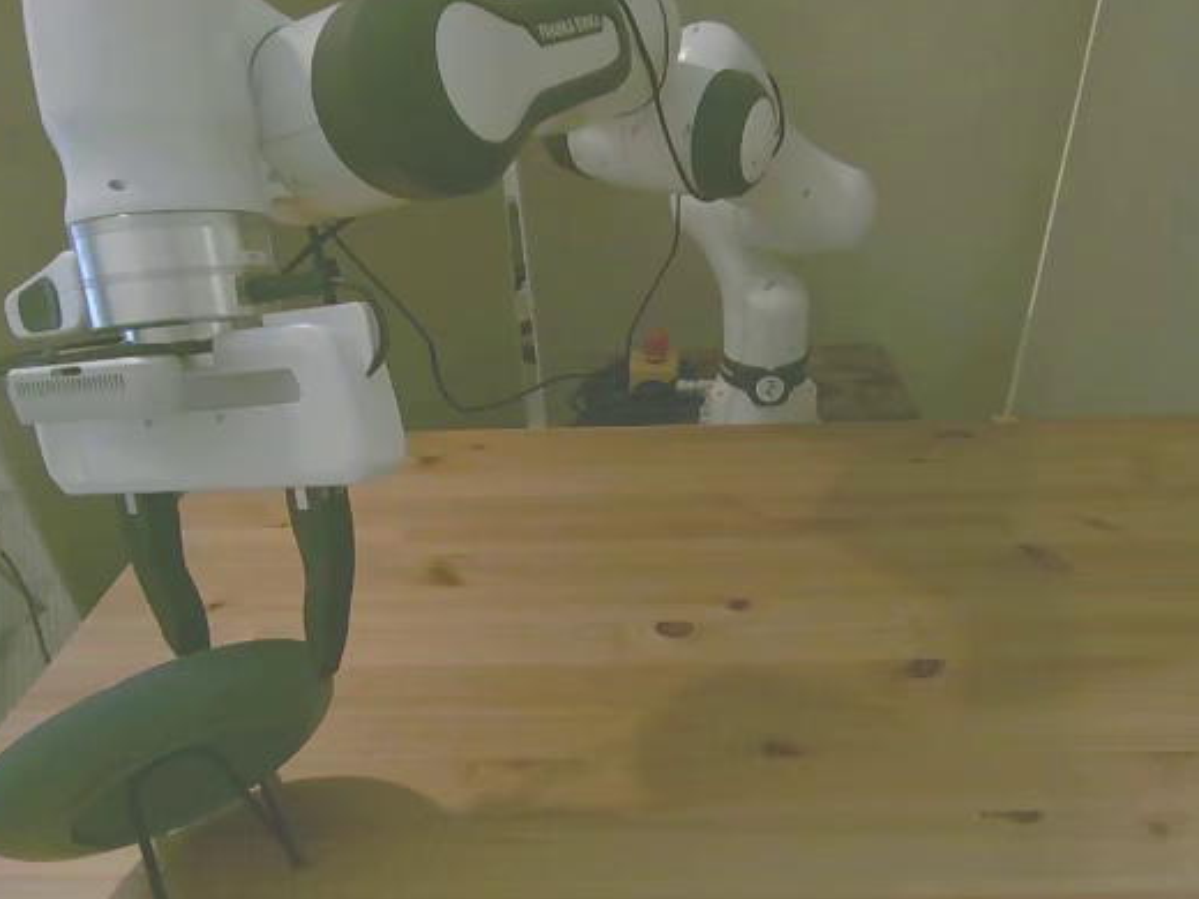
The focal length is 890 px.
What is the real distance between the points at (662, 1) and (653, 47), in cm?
4.4
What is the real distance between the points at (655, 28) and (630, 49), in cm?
3.7
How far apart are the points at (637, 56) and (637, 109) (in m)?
0.086
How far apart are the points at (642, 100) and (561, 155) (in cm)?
10.1
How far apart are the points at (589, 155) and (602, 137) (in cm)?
2.6
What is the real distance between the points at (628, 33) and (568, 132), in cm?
15.7
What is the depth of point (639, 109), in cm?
73.3
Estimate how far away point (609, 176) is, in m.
0.798
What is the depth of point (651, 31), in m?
0.654
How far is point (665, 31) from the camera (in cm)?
67.6
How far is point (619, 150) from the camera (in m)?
0.765
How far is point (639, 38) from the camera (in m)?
0.641
